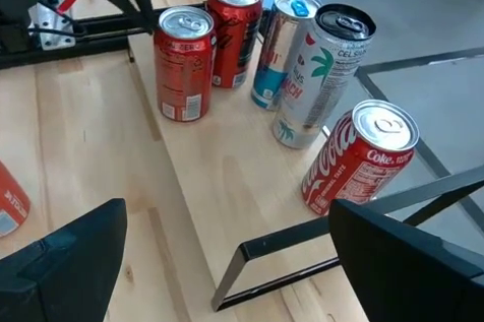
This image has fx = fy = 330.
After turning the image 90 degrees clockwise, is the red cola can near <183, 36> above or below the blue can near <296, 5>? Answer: Above
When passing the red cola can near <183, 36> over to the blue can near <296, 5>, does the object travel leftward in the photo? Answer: No
